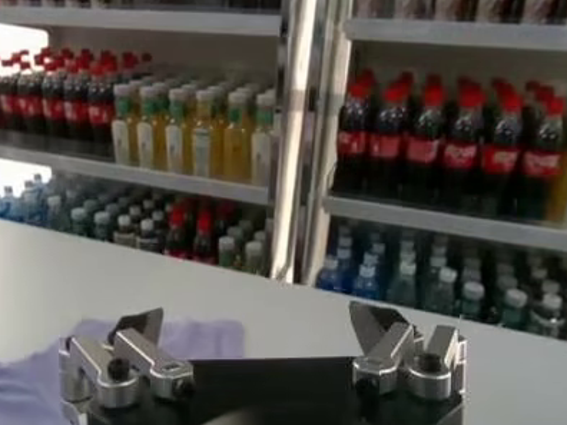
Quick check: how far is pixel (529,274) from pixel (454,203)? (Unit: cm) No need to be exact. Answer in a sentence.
It's about 27 cm.
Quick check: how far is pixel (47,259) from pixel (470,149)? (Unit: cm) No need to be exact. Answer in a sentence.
It's about 76 cm.
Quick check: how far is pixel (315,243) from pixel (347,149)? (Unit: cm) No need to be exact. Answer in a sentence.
It's about 21 cm.
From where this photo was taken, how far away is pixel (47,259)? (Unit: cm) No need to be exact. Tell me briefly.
About 52 cm from the camera.
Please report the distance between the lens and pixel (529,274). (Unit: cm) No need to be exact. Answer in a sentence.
Pixel (529,274) sits about 107 cm away.
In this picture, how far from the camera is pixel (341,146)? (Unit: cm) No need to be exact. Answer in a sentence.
It's 97 cm away.
